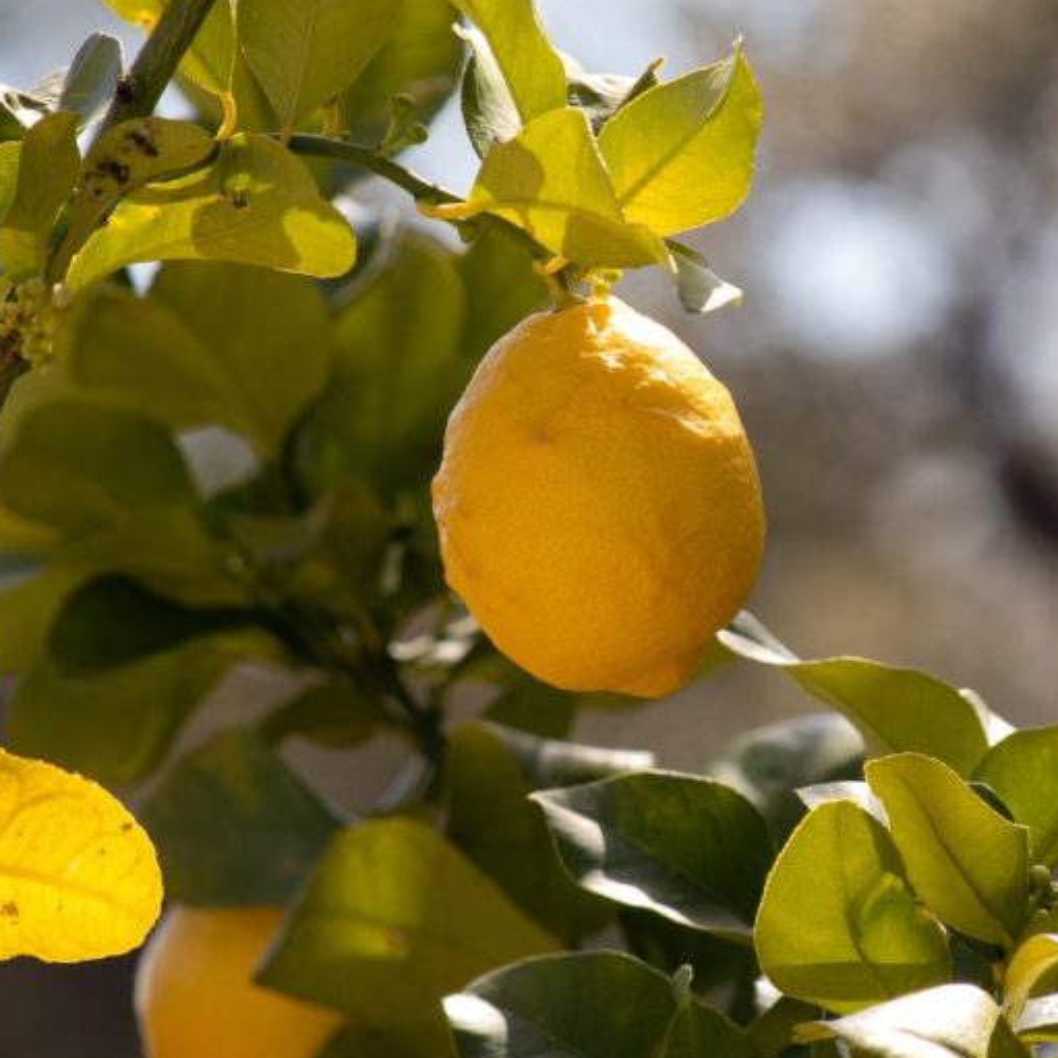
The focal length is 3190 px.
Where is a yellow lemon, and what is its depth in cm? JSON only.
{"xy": [599, 504], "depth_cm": 65.1}
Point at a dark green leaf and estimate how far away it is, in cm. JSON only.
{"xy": [396, 926], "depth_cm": 79.8}
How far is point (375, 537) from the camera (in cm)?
97.3
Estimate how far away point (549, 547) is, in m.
0.656
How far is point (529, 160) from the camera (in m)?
0.580
